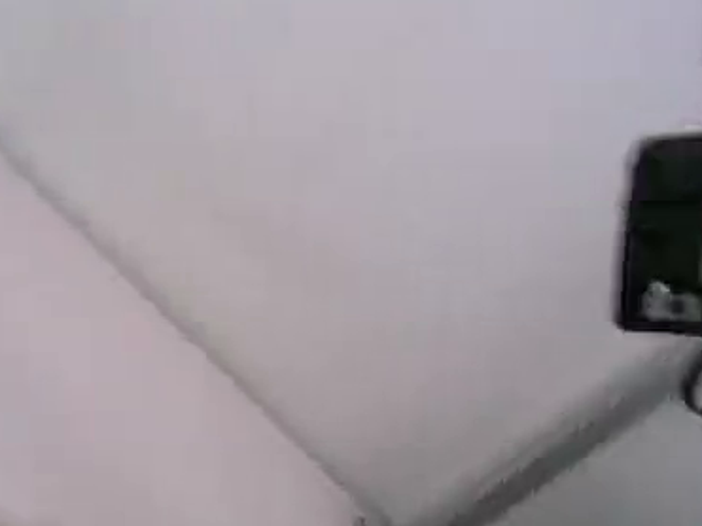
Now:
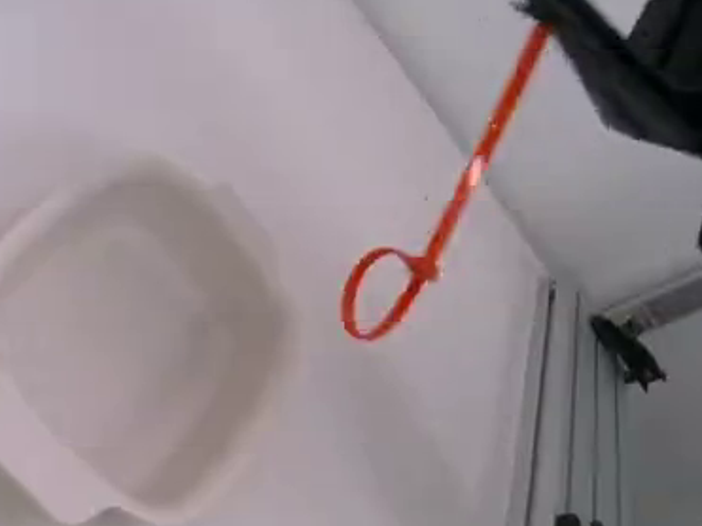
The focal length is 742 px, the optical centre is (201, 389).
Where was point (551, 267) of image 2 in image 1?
[361, 505]
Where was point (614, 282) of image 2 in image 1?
[415, 510]
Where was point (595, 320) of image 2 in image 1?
out of view
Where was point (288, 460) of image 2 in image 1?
out of view
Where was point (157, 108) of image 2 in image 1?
out of view
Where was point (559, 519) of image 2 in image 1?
out of view
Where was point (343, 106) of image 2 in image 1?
[152, 399]
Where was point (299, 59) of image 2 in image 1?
[108, 365]
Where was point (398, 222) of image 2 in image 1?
[214, 496]
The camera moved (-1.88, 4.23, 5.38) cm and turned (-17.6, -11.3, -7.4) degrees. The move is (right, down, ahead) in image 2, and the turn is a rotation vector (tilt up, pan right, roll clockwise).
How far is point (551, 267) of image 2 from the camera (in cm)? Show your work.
In image 1: (361, 505)
Lens distortion: small
Corrected for the turn = (361, 505) rotated by (17.6, 11.3, 7.4) degrees = (520, 306)
Disparity in y = 306 - 267 = 39 px
Pixels from centre = 306 - 389 = -83 px
Depth = (focal length * move down - pixels from centre * move ahead) / disparity = (742 * 4.23 - (-83) * 5.38) / 39 = (3138.66 - (-446.54)) / 39 = 3585.2 / 39 = 91.9 cm
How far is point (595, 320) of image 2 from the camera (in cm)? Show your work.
In image 1: out of view, so can't triangulate
Depth: about 83.6 cm
